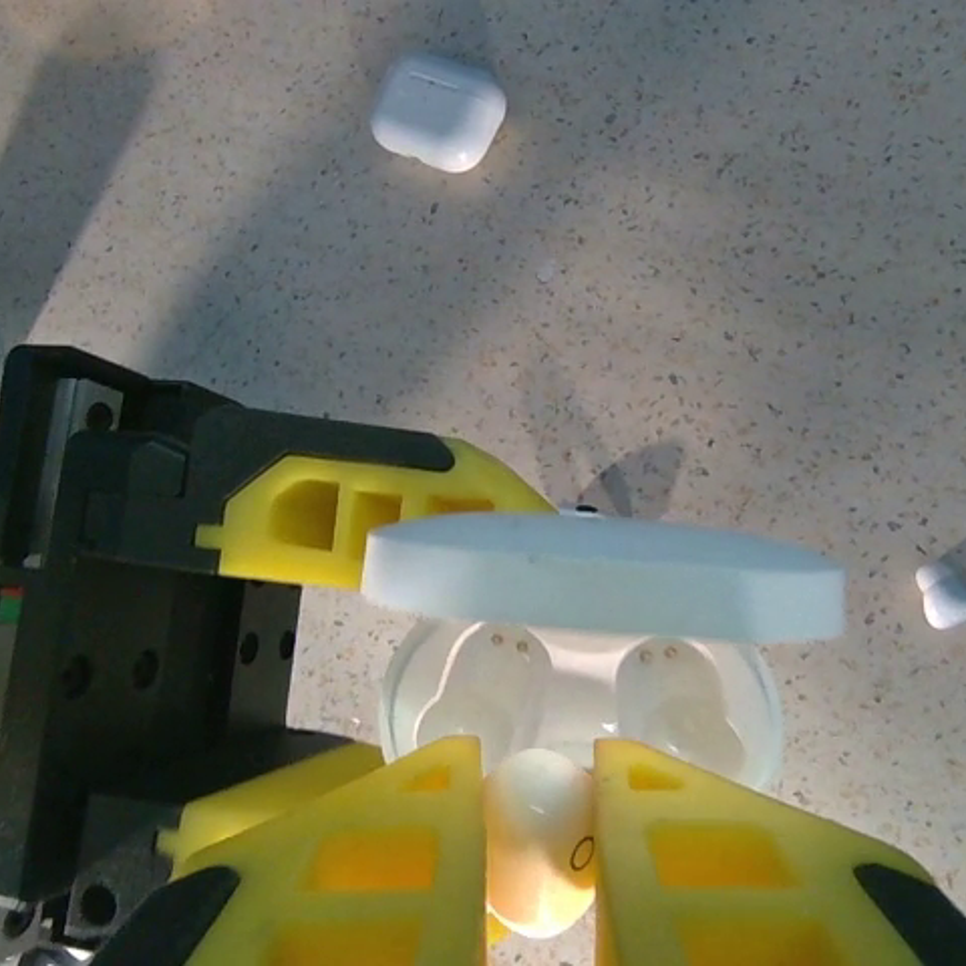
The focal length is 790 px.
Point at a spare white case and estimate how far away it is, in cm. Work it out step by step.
Pixel: (435, 111)
Opposite edges: (421, 161), (457, 61)
Size in pixels = sqrt((457 - 421)^2 + (161 - 61)^2) = 106 px
True size ≈ 4.5 cm
Distance from the camera = focal length * true size / size in pixels = 790 * 4.5 / 106 = 33.5 cm
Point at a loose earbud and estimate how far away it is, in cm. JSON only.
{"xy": [950, 588], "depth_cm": 26.1}
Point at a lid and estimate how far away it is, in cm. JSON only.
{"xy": [598, 578], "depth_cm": 8.0}
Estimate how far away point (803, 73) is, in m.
0.310
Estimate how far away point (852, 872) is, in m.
0.062
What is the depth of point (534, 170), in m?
0.341
